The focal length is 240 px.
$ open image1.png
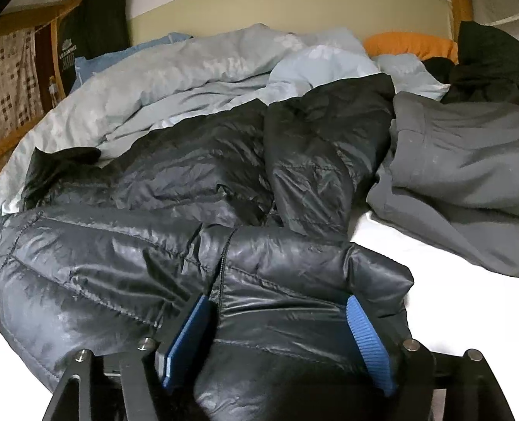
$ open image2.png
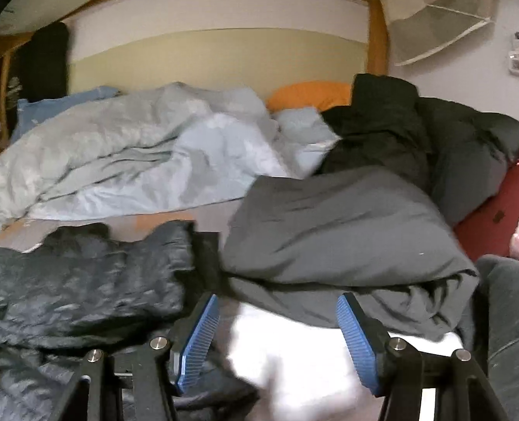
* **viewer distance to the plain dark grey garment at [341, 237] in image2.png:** 210mm
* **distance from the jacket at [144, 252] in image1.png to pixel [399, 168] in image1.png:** 173mm
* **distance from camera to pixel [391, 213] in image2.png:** 213mm
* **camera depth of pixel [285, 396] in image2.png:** 148mm
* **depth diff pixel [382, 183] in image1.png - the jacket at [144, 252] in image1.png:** 26mm
